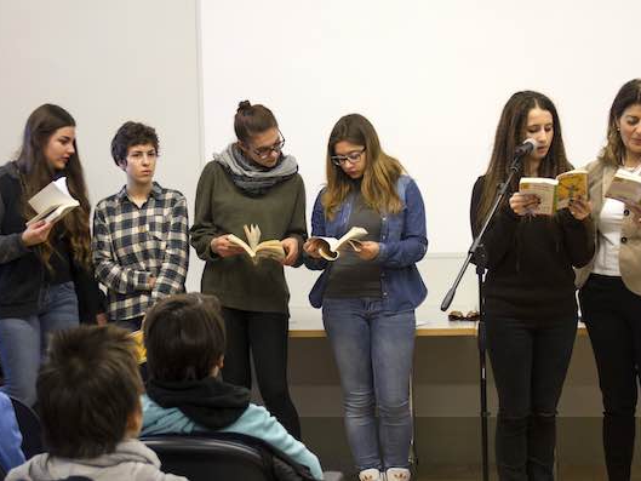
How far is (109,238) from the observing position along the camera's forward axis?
3.71m

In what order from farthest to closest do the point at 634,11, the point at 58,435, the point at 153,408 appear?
the point at 634,11 > the point at 153,408 > the point at 58,435

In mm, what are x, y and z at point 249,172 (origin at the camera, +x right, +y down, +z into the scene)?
(-274, -260, 3630)

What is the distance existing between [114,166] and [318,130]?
106 cm

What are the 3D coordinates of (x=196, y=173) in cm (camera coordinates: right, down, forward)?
(-61, -33, 469)

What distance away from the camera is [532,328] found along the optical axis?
3.19 metres

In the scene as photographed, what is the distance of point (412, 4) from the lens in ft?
14.6

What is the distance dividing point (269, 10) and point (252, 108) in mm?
1175

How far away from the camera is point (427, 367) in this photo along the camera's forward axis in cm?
459

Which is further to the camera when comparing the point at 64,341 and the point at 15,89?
the point at 15,89

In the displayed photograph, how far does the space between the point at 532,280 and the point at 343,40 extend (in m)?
1.81

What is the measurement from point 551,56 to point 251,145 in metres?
1.58

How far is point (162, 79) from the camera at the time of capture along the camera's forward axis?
15.4 feet

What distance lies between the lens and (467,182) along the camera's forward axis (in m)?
4.43

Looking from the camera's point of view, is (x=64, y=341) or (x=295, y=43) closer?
(x=64, y=341)

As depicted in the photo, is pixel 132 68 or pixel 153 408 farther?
pixel 132 68

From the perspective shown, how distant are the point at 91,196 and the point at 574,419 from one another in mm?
2621

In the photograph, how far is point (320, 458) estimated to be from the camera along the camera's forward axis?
459cm

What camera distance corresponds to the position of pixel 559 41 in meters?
4.31

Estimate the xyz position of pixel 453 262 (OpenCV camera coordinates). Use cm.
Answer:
(63, 10, 446)

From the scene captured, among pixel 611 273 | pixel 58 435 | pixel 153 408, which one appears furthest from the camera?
pixel 611 273

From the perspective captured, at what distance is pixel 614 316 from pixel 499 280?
1.35ft

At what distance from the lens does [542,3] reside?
432 centimetres
